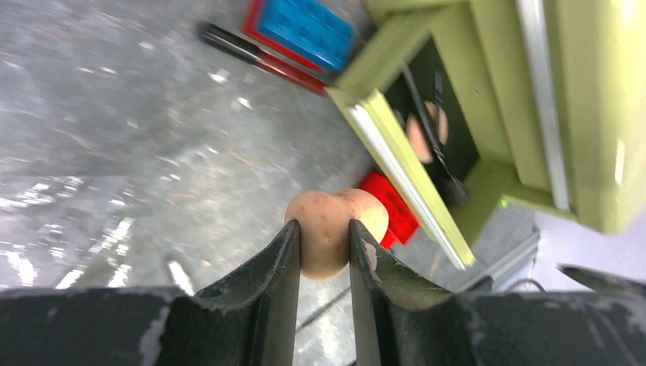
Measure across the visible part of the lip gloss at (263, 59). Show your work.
Actual size: about 9.7 cm
Opposite edges: (203, 31), (323, 88)
Size in the image = sqrt((323 - 203)^2 + (88 - 31)^2) = 133 px
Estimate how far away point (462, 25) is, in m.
0.28
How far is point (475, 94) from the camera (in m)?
0.34
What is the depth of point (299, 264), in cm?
12.6
